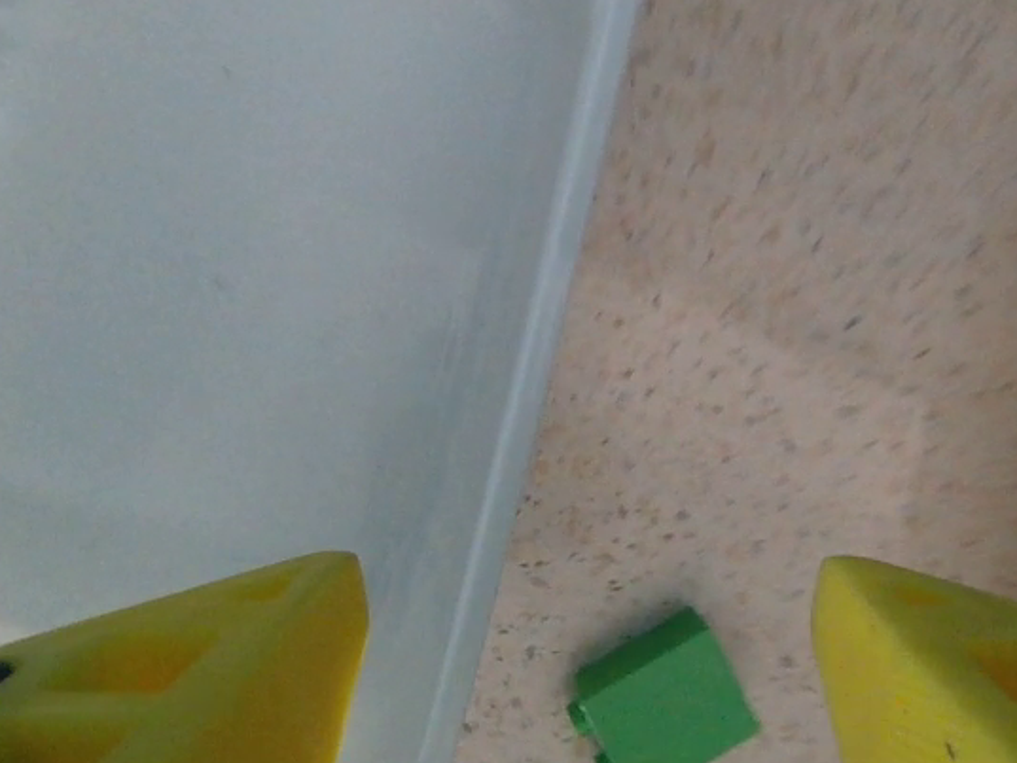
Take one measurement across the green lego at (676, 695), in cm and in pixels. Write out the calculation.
Physical size ≈ 4.0 cm
Endpoints: (593, 742), (732, 664)
Size in the image = √((732 − 593)² + (742 − 664)²) = 159 px
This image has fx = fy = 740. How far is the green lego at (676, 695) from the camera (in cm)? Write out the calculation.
Distance from the camera = focal length × physical size / size in the image = 740 × 4.0 / 159 = 18.6 cm
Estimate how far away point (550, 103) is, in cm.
20.2
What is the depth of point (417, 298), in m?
0.20
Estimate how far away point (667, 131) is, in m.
0.21
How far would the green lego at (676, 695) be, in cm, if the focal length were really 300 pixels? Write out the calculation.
Distance from the camera = focal length × physical size / size in the image = 300 × 4.0 / 159 = 7.5 cm
